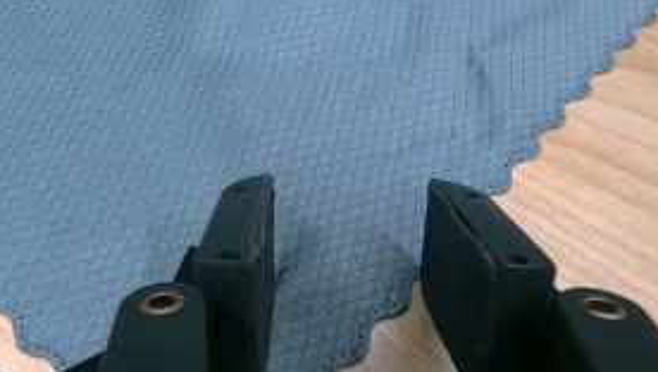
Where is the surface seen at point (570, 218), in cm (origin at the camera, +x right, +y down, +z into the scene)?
(5.6, 0.8, 12.2)

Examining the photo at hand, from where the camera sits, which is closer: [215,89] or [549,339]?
[549,339]

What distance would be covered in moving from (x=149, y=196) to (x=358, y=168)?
50 mm

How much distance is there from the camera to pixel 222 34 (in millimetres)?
147

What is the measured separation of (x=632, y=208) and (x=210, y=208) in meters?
0.099

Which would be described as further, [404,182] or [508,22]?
[508,22]

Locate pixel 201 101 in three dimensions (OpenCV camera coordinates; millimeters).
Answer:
(-33, -22, 134)

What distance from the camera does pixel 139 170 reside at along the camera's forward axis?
0.122m

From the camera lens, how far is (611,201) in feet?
0.409

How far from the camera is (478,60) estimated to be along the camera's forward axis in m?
0.148

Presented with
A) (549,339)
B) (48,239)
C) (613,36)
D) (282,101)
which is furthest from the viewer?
(613,36)

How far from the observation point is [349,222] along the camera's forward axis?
11.8 cm

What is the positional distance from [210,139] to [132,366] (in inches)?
3.10

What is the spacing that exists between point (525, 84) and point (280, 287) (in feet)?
0.288

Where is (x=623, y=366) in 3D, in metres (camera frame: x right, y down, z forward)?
(0.032, 0.020, 0.056)

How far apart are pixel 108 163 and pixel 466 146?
0.288ft

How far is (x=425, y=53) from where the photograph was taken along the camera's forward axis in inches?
5.84

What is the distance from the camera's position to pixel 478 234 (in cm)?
7.7

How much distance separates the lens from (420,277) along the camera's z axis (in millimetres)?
111

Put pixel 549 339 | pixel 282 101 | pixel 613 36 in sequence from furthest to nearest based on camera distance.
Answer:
pixel 613 36
pixel 282 101
pixel 549 339

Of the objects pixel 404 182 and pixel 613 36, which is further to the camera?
pixel 613 36

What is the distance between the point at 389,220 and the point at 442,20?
71 millimetres

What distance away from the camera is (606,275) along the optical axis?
114 mm
